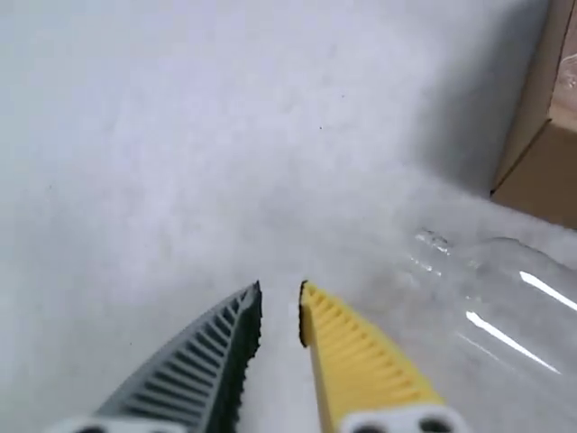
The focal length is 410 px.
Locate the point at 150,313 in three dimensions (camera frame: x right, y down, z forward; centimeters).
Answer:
(-5.8, 4.0, 16.9)

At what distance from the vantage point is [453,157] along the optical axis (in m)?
0.195

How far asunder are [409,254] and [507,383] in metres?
0.060

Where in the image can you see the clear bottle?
[506, 310]

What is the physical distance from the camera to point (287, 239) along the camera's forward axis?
0.595 feet

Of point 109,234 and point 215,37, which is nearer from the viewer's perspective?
point 109,234

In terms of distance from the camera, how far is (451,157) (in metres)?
0.196

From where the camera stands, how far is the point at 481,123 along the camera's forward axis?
8.00 inches

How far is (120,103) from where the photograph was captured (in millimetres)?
219

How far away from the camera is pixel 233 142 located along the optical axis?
8.06 inches

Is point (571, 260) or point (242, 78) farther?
point (242, 78)

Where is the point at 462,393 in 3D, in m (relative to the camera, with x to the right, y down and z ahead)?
(0.065, 0.066, 0.152)

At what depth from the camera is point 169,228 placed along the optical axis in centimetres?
18.6

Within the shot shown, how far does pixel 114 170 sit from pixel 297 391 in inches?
5.29

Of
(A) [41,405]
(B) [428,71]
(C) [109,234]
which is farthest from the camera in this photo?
(B) [428,71]

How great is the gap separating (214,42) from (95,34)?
7.3 centimetres

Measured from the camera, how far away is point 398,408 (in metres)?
0.080

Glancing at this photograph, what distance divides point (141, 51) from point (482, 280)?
0.215 meters
